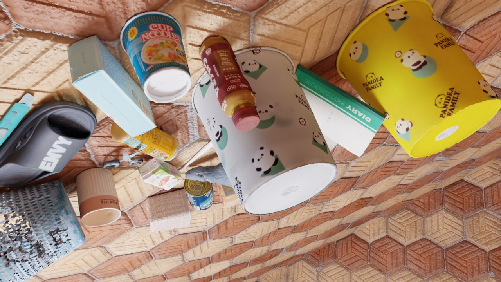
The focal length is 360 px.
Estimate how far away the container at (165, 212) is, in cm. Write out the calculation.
Endpoints: (147, 213), (189, 207)
Real size ≈ 12.0 cm
Size in the image = √((189 − 147)² + (213 − 207)²) = 42 px
Depth = focal length × real size ÷ size in the image = 360 × 12.0 ÷ 42 = 102.9 cm
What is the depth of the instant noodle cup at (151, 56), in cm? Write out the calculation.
Endpoints: (139, 13), (181, 97)
Real size ≈ 14.2 cm
Size in the image = √((181 − 139)² + (97 − 13)²) = 94 px
Depth = focal length × real size ÷ size in the image = 360 × 14.2 ÷ 94 = 54.4 cm
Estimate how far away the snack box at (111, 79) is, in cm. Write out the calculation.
Endpoints: (72, 44), (147, 131)
Real size ≈ 18.7 cm
Size in the image = √((147 − 72)² + (131 − 44)²) = 115 px
Depth = focal length × real size ÷ size in the image = 360 × 18.7 ÷ 115 = 58.5 cm
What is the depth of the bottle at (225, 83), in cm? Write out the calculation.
Endpoints: (206, 38), (252, 129)
Real size ≈ 16.8 cm
Size in the image = √((252 − 206)² + (129 − 38)²) = 102 px
Depth = focal length × real size ÷ size in the image = 360 × 16.8 ÷ 102 = 59.3 cm
